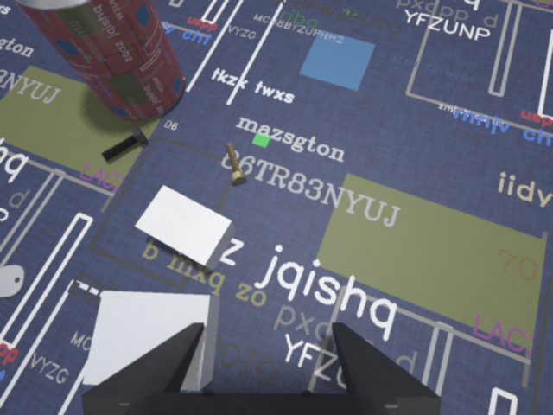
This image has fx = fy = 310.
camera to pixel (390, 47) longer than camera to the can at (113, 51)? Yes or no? yes
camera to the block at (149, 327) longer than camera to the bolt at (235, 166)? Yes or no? no
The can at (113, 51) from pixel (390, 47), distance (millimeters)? 231 millimeters
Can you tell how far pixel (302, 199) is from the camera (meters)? 0.239 meters
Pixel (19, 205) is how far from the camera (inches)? 9.7 inches
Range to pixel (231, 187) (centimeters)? 24.5 centimeters
